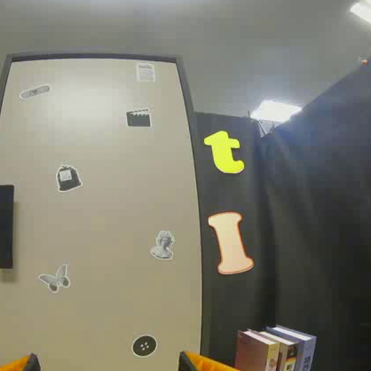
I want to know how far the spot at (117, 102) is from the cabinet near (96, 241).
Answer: 29.1 cm
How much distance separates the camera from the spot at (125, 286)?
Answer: 40.7 cm
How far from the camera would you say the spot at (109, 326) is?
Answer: 37.8 cm
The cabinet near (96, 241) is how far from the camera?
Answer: 41.4 cm
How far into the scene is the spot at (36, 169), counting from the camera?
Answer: 42.0 cm
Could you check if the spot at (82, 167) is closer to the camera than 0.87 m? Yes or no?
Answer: yes
